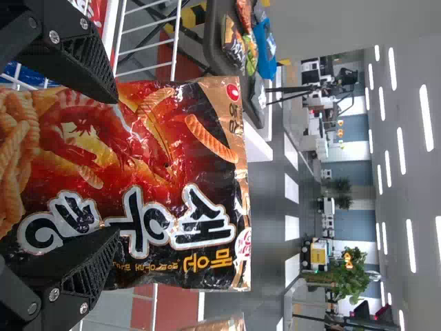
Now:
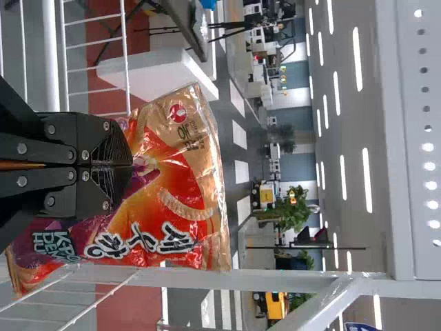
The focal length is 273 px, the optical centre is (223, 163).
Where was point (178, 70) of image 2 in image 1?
hidden
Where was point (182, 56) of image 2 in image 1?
hidden
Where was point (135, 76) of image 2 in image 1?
hidden
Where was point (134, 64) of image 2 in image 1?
hidden
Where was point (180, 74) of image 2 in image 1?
hidden
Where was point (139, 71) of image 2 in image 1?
hidden
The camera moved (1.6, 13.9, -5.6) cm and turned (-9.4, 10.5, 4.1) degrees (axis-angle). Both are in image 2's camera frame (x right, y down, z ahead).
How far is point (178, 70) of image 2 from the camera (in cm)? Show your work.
In image 1: hidden, so can't triangulate
Depth by eye ≈ 173.2 cm
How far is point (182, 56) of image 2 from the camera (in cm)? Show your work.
In image 1: hidden, so can't triangulate
Depth by eye ≈ 162.3 cm
